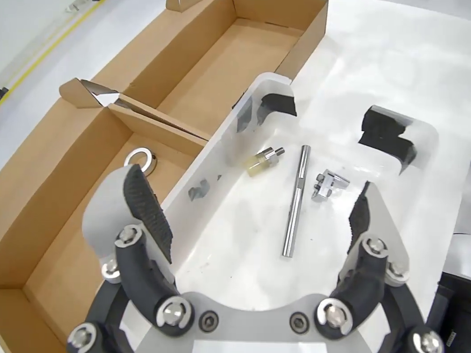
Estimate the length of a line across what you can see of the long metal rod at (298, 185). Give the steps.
Physical size ≈ 15.0 cm
Endpoints: (286, 257), (306, 145)
Apparent size = sqrt((306 - 286)^2 + (257 - 145)^2) = 114 px
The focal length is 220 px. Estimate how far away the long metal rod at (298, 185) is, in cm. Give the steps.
Distance = focal length * physical size / apparent size = 220 * 15.0 / 114 = 28.9 cm
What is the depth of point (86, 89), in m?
0.32
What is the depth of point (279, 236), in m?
0.27
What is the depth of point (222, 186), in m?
0.29
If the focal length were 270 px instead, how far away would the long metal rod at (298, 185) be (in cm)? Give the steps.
Distance = focal length * physical size / apparent size = 270 * 15.0 / 114 = 35.5 cm
